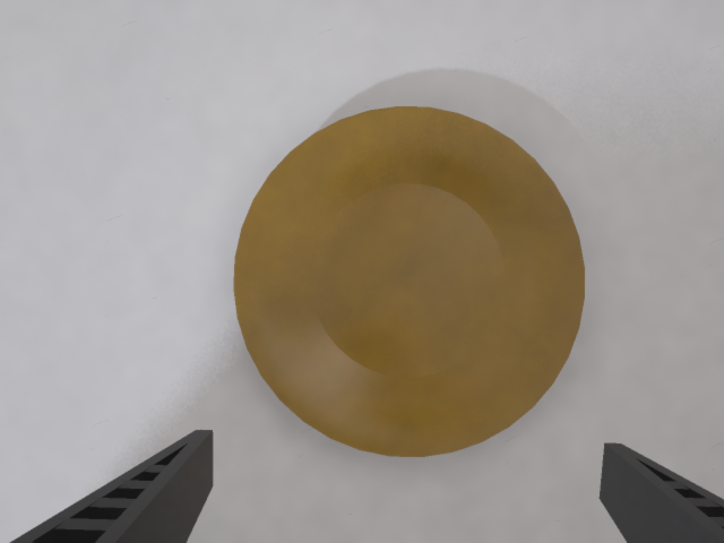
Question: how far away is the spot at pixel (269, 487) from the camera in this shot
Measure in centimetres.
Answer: 43 centimetres.

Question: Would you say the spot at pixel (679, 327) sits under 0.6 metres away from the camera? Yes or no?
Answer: Yes.

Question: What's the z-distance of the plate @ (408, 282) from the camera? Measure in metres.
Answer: 0.44 metres.

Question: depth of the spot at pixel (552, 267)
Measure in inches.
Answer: 17 inches.

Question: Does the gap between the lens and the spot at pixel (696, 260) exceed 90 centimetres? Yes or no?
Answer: No.

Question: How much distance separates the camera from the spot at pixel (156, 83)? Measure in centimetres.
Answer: 45 centimetres.

